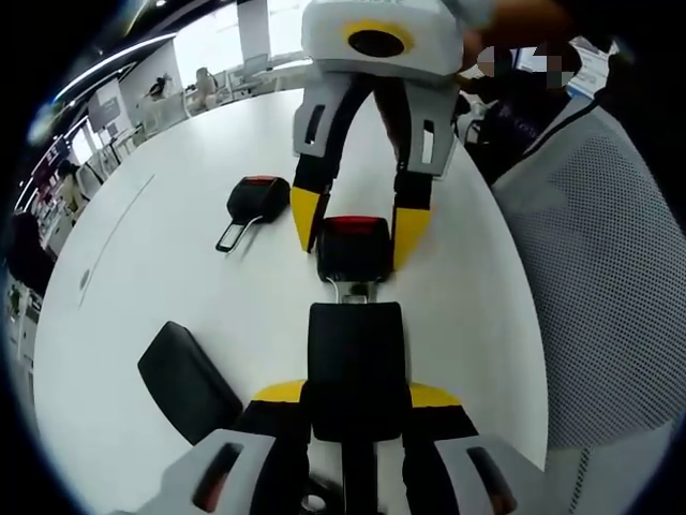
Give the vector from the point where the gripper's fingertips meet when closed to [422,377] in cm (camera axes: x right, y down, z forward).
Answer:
(4.2, 0.9, 1.4)

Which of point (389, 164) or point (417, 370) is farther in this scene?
point (389, 164)

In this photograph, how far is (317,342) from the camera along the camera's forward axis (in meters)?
0.110

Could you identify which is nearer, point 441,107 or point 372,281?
point 441,107

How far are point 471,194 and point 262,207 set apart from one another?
218 mm

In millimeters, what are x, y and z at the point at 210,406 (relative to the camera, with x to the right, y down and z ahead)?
(-87, 83, 102)

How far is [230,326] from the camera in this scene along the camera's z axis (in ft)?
0.475

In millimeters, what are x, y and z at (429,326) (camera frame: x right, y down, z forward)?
(53, 38, 147)

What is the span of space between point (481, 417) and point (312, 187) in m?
0.197

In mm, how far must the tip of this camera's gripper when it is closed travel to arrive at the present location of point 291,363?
46

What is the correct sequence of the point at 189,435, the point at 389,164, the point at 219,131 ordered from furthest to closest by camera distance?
the point at 219,131, the point at 389,164, the point at 189,435

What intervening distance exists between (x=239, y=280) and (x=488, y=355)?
0.643 ft

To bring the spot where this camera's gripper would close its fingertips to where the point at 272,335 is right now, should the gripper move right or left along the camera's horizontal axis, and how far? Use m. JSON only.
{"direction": "left", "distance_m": 0.057}

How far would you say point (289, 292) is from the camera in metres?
0.159

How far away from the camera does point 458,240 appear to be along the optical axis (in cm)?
18.5

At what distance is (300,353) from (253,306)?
50 millimetres

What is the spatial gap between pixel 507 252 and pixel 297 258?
19.1cm

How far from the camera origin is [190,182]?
24.1 centimetres

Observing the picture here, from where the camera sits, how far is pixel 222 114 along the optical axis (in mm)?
417

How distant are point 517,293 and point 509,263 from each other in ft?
0.101

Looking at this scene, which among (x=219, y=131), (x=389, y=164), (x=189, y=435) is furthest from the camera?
(x=219, y=131)

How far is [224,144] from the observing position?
29.6 centimetres

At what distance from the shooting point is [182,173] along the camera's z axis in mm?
260

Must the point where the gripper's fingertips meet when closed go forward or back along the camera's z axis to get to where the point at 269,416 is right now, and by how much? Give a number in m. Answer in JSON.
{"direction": "back", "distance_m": 0.047}

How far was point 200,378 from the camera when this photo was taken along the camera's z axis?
0.110 metres

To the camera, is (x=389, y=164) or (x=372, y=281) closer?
(x=372, y=281)

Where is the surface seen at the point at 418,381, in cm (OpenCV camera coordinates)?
(4.2, 7.0, 12.8)
